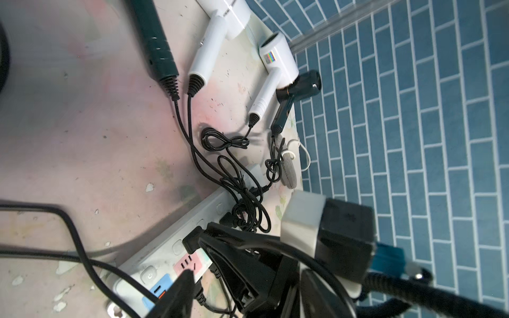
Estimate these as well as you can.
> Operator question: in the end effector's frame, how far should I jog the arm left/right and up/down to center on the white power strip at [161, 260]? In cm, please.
10.2 to the left, 9.5 down
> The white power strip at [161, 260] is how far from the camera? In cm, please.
21.0
